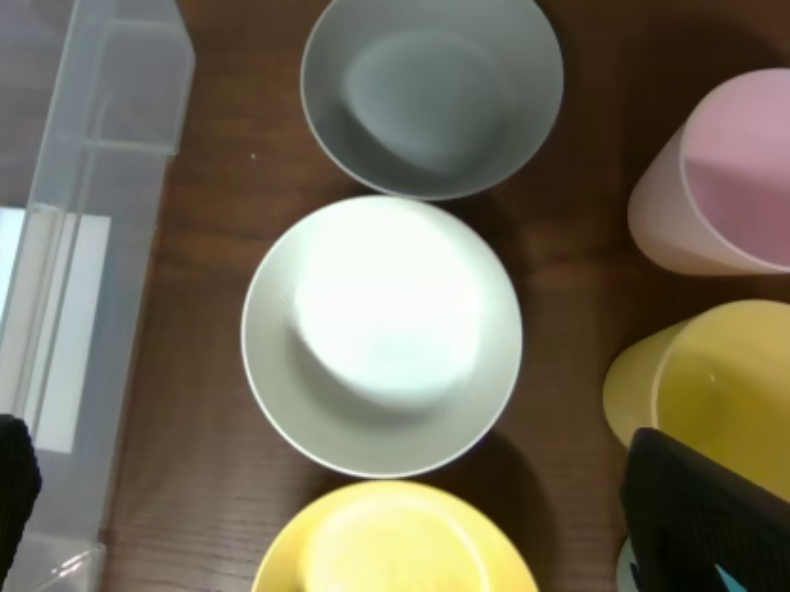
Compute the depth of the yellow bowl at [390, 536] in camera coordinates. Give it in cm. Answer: Somewhere near 28.6 cm.
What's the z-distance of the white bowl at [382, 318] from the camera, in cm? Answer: Depth: 30.5 cm.
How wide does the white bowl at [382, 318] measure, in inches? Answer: 4.7 in
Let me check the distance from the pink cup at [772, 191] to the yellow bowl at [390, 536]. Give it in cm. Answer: Best guess: 23.5 cm.
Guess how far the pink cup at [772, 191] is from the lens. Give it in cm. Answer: Somewhere near 27.4 cm.
